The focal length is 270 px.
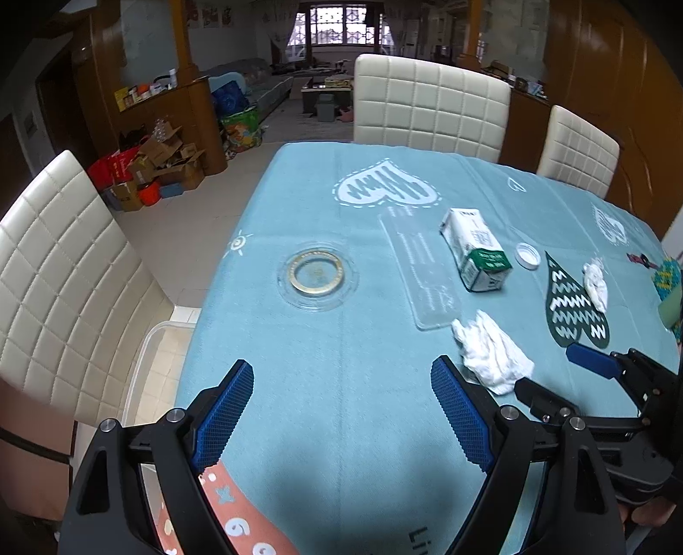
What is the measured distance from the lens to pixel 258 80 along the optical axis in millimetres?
3353

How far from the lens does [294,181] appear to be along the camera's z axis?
0.40 m

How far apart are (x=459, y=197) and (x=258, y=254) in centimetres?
31.7

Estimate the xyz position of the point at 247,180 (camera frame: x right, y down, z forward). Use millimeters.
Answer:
(-715, -747, 1841)

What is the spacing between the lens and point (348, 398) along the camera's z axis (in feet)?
0.66

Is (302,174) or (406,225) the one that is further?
(302,174)

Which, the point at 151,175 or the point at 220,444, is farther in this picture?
the point at 151,175

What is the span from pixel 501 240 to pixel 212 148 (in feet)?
7.16

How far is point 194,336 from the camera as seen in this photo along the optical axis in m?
0.24

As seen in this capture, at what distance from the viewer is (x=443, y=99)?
1.614 feet

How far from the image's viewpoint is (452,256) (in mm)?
300

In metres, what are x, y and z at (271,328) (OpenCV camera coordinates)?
(-0.066, 0.047, 0.241)

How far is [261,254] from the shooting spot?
301 mm

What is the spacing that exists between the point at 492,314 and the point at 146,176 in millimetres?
2334

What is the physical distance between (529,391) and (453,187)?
36.5 centimetres

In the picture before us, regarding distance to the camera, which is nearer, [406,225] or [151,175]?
[406,225]

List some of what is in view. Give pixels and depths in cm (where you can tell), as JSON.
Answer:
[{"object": "clear plastic bin", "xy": [148, 363]}, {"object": "large tissue", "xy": [493, 354], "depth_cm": 19.5}, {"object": "green roll", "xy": [672, 302]}]

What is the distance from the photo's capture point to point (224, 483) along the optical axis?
0.15 meters
